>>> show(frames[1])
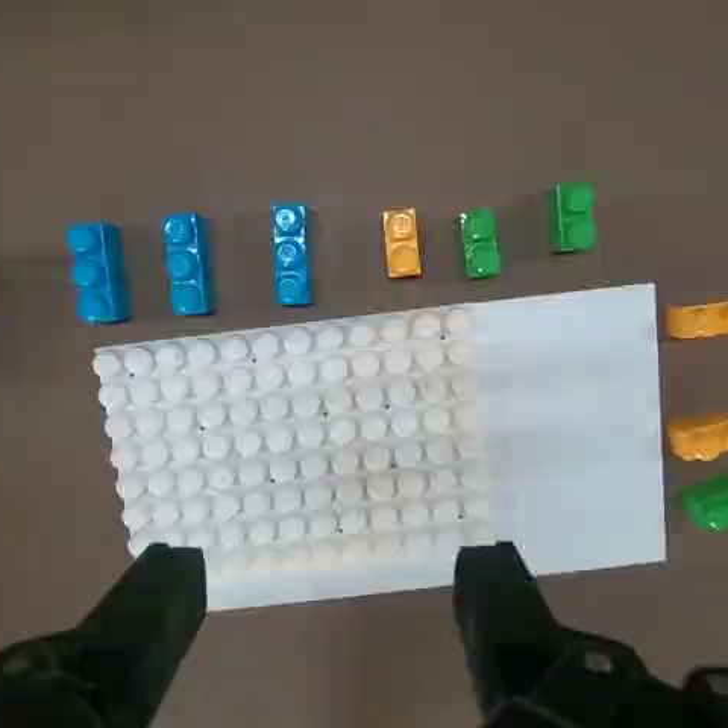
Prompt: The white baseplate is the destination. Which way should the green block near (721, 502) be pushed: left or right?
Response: left

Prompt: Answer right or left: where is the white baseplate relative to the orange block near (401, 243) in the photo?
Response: right

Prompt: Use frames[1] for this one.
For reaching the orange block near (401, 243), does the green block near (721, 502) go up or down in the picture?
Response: up

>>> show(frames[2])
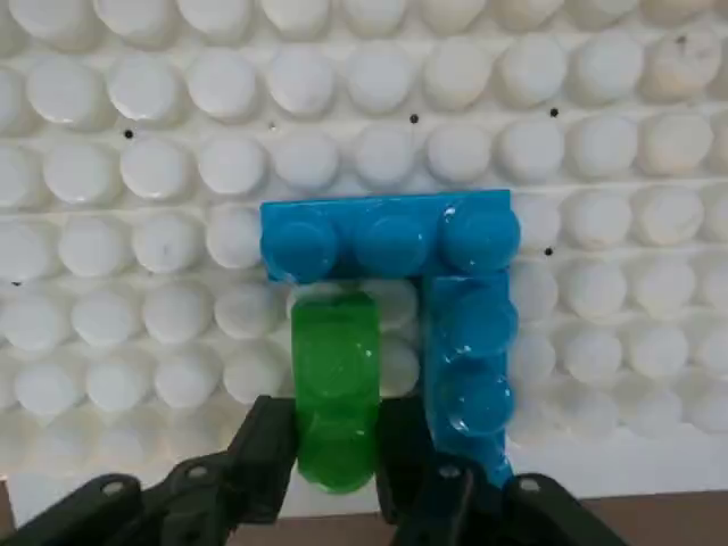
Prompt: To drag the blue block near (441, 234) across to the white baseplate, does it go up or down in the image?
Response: up

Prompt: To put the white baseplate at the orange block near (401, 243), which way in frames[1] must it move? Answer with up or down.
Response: up

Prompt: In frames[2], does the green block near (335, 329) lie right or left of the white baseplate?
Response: right

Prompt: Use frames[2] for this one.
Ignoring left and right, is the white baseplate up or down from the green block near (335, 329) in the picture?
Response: up

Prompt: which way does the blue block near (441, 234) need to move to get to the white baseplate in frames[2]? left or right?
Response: left

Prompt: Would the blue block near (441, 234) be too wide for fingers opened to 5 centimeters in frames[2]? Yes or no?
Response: no

